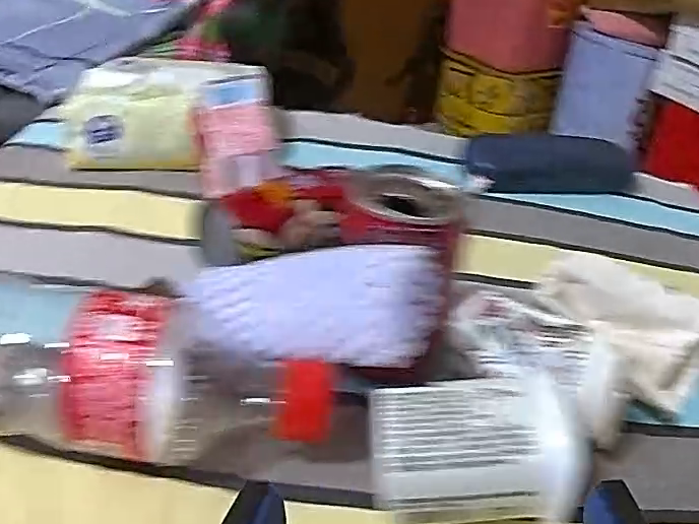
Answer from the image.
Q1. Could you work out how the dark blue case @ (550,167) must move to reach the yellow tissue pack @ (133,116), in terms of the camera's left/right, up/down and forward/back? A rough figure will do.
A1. 28 cm to the left, 2 cm up, 9 cm back

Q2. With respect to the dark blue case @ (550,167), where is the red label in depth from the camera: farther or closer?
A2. closer

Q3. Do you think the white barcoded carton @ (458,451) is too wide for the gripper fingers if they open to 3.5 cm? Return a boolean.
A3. true

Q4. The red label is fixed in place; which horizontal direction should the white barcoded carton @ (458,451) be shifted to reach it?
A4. left

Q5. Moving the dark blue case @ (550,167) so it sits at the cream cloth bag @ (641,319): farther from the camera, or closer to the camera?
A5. closer

